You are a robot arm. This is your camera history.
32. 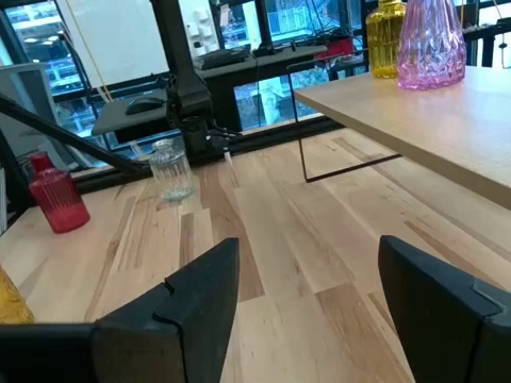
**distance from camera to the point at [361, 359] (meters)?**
The camera is 0.255 m from the point at [361, 359].

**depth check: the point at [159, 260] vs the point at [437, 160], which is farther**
The point at [159, 260] is further away.

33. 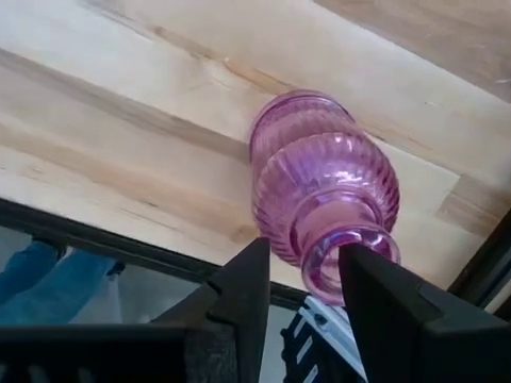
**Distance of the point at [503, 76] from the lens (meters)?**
Roughly 0.199 m.

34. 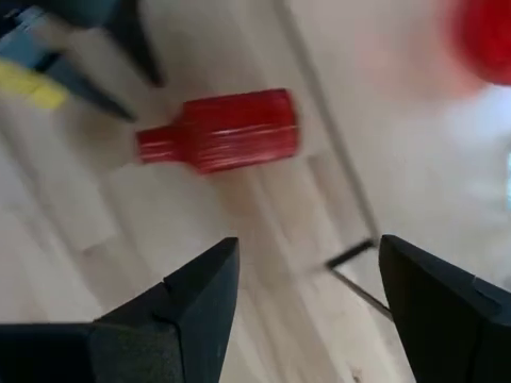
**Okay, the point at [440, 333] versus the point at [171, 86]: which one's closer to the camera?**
The nearer one is the point at [440, 333].

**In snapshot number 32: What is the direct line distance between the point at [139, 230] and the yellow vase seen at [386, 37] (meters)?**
0.434 m

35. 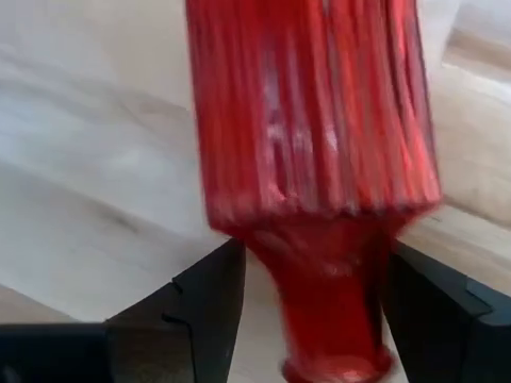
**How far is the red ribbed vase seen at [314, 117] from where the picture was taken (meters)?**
The depth is 0.068 m.

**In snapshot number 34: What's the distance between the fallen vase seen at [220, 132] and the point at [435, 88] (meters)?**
Somewhere around 0.148 m.

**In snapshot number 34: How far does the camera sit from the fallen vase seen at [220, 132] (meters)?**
Its depth is about 0.262 m.

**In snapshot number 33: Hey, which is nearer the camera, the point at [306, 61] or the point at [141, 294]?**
The point at [306, 61] is the nearer one.

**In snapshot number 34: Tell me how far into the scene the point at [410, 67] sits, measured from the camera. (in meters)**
Roughly 0.189 m from the viewpoint.

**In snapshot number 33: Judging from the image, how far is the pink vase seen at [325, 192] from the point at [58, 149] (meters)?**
About 0.179 m, straight-line.

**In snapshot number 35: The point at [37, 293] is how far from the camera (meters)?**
0.138 m or so.

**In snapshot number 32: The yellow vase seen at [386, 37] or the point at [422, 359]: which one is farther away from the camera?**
The yellow vase seen at [386, 37] sits farther back.

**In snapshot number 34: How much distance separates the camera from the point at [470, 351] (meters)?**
Close to 0.060 m.

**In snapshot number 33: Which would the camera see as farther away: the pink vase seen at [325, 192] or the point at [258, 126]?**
The point at [258, 126] is deeper.

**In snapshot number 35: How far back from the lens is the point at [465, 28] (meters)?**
The depth is 0.116 m.

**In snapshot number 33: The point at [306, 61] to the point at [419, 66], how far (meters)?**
My estimate is 0.067 m.

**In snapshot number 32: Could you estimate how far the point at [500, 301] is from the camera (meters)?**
Roughly 0.061 m from the viewpoint.

